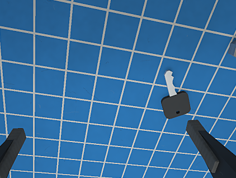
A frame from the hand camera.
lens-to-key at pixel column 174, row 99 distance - 0.189 m
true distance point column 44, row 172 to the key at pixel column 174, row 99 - 0.180 m
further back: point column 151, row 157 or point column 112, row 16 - Point column 151, row 157
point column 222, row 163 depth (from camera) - 0.093 m
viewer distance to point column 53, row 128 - 0.195 m
